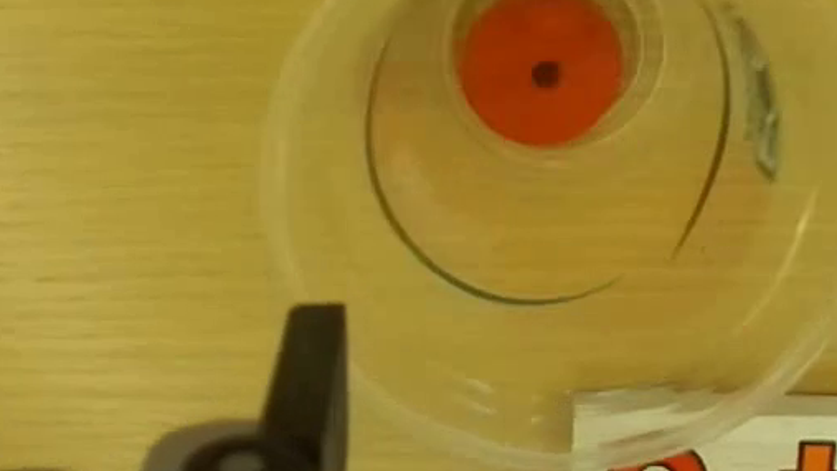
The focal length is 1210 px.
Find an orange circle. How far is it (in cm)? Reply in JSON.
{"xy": [507, 50], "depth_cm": 25.4}
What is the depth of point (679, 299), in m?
0.309
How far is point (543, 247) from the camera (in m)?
0.305
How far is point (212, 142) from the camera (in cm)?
29.8
